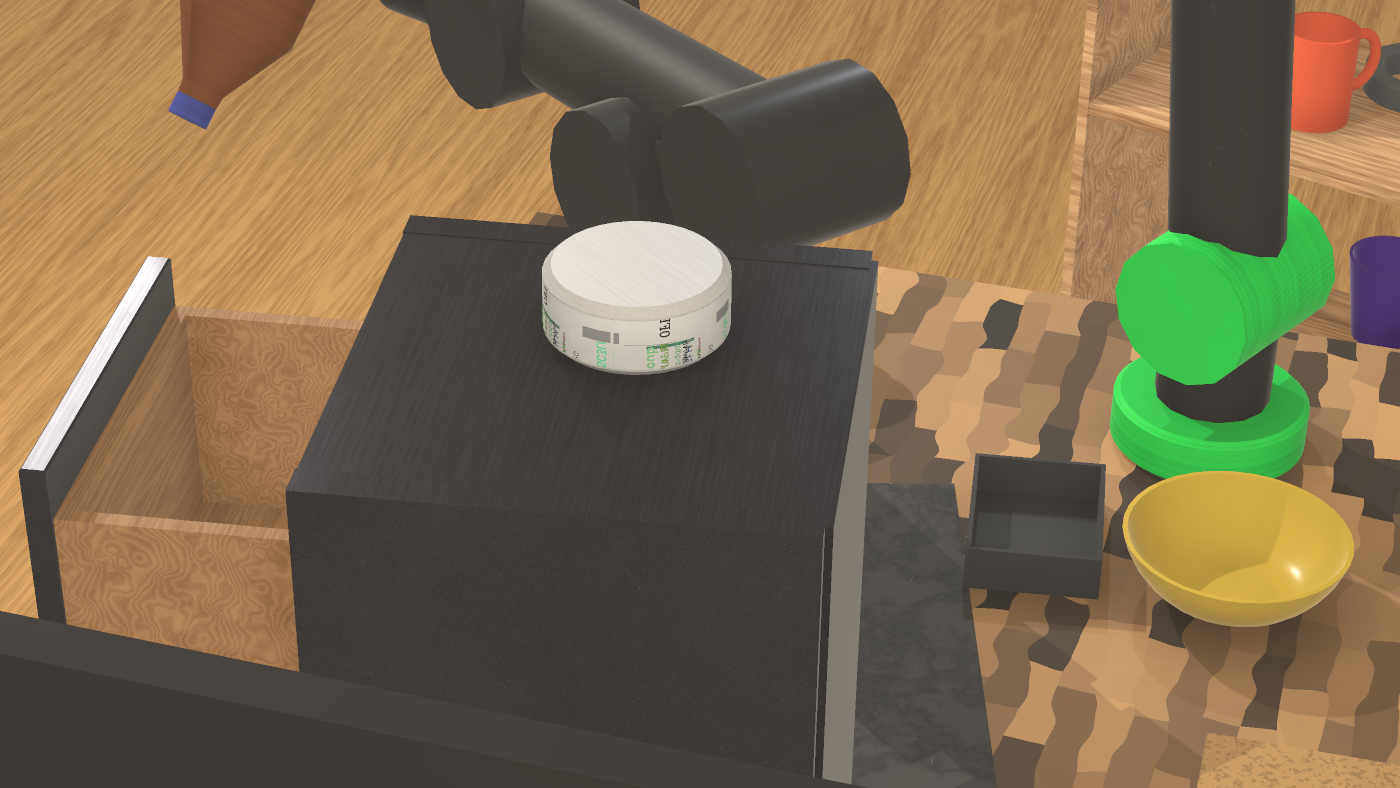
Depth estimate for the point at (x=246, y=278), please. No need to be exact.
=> Approximately 3.5 m
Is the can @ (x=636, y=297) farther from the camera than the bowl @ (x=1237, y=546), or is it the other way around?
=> The bowl
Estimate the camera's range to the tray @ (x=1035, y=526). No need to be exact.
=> Approximately 1.8 m
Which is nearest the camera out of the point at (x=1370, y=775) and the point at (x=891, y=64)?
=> The point at (x=1370, y=775)
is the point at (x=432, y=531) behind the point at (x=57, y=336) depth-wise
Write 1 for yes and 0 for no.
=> 0
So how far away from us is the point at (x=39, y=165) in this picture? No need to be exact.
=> Approximately 3.7 m
